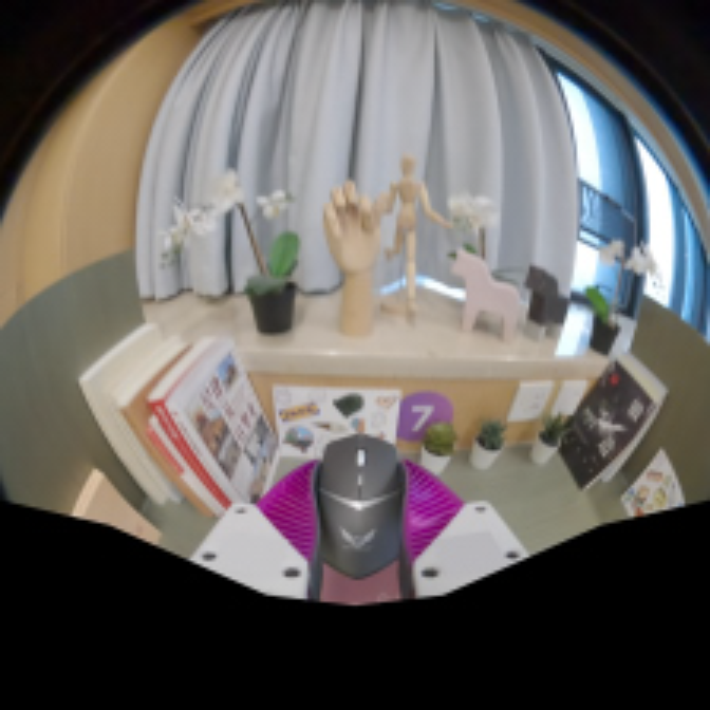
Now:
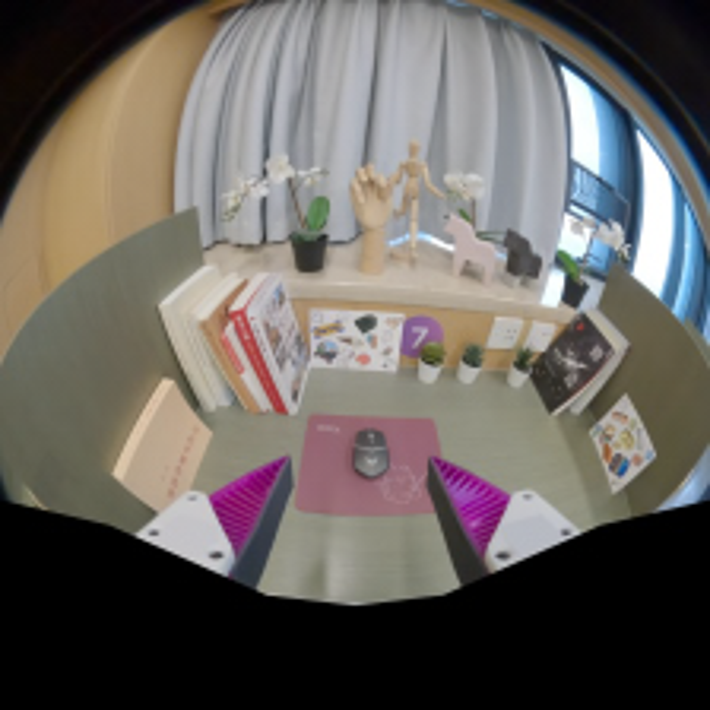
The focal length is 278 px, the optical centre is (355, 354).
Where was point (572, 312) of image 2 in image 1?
[604, 361]
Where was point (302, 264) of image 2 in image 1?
[263, 325]
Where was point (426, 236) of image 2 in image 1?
[427, 280]
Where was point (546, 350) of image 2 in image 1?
[575, 412]
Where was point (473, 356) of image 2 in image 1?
[492, 437]
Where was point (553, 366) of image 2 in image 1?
[584, 431]
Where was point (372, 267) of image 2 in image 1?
[356, 327]
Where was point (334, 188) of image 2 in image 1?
[311, 223]
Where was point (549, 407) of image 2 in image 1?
[581, 482]
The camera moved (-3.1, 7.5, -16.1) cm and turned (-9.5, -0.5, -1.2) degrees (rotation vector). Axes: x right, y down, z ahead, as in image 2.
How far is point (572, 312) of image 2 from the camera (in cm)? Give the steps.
In image 1: (604, 361)
Lens distortion: too large to triangulate
Estimated depth ≈ 57.9 cm
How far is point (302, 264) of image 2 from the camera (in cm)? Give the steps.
In image 1: (263, 325)
Lens distortion: small
Corrected for the turn = (263, 325) rotated by (9.5, 0.5, 1.2) degrees = (264, 275)
Shift in x = 264 − 302 = -38 px
Pixels from centre = 264 − 355 = -91 px
Depth = (focal length × move right − pixels from centre × move ahead) / shift = (278 × (-3.1) − (-91) × (-16.1)) / (-38) = (-861.8 − 1465.1) / (-38) = -2326.9 / (-38) = 61.2 cm
